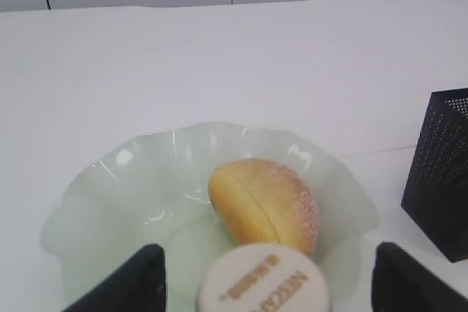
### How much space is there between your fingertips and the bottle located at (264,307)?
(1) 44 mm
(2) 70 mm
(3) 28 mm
3

